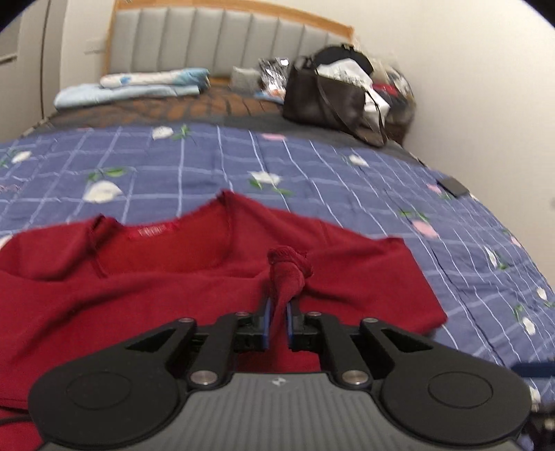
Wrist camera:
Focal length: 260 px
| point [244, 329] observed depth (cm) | 9.7 |
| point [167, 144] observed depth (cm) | 39.0 |
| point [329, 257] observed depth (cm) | 26.2 |
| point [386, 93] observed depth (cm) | 138.0 |
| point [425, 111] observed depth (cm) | 151.8 |
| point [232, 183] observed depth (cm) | 34.8 |
